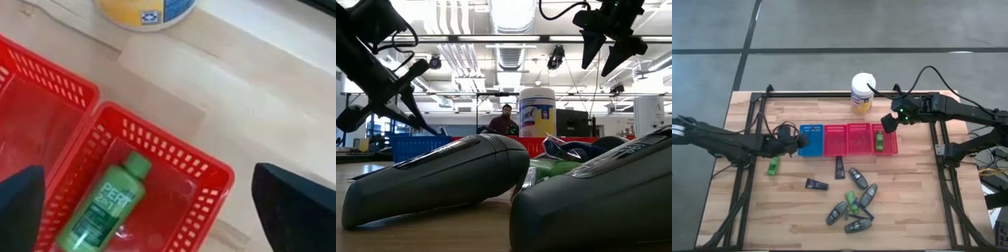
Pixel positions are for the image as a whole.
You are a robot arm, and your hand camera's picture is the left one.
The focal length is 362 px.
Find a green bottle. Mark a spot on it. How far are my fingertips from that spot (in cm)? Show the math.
Where the fingertips would meet: pixel (157, 185), depth ≈ 10.9 cm
Green bottle: pixel (103, 210), depth ≈ 28.7 cm
Forward = object depth - fingertip depth = 28.7 - 10.9 = 17.8 cm
Right of the fingertips ≈ -2.6 cm
Down from the fingertips ≈ 5.0 cm
Total distance = √(forward² + right² + down²) = √(17.8² + (-2.6)² + 5.0²) = 18.7 cm
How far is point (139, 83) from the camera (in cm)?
33.8
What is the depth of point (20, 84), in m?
0.341
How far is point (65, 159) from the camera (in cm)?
27.1
